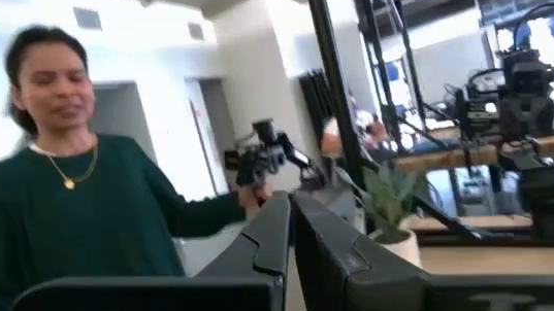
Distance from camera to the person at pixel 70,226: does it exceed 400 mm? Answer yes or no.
yes
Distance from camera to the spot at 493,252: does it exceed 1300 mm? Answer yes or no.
no
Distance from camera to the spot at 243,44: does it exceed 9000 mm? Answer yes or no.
no
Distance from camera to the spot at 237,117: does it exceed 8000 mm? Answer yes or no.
no
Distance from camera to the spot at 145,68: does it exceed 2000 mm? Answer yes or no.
yes
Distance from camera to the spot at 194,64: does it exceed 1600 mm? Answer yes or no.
yes
